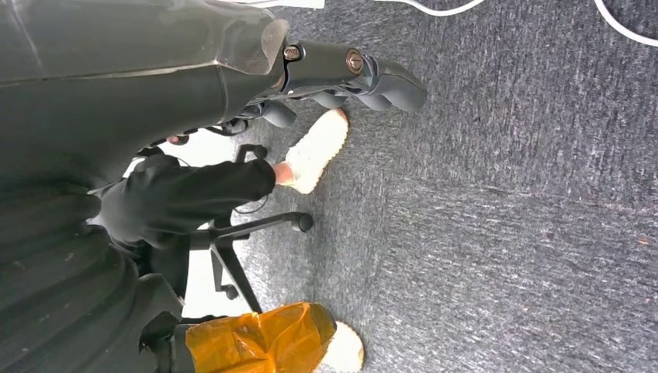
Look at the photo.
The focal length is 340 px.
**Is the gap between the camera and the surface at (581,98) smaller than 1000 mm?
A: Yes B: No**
A

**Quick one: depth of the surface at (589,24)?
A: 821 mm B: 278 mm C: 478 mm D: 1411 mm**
C

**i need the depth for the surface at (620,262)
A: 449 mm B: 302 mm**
A

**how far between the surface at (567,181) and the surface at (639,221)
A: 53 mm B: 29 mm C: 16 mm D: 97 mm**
D

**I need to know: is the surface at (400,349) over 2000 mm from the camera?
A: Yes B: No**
B

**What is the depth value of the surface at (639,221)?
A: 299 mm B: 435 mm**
B

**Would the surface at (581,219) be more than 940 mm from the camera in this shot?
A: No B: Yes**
A

